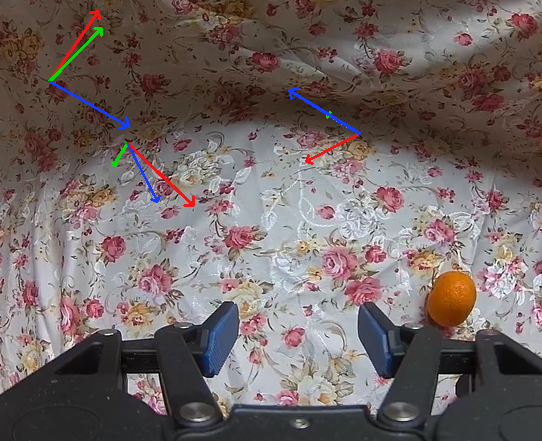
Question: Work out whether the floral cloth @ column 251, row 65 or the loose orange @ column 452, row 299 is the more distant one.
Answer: the floral cloth

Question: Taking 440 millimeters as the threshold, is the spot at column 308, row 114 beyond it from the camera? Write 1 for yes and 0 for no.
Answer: 0

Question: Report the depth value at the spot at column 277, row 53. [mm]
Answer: 285 millimeters

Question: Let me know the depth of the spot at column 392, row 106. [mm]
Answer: 315 millimeters

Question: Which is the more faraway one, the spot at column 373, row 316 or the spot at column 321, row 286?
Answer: the spot at column 321, row 286

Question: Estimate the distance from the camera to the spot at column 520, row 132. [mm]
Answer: 274 millimeters

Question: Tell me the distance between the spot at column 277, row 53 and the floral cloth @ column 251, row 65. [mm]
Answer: 26 millimeters

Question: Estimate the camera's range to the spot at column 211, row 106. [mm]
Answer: 343 millimeters

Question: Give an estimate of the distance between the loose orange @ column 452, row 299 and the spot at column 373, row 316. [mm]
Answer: 133 millimeters

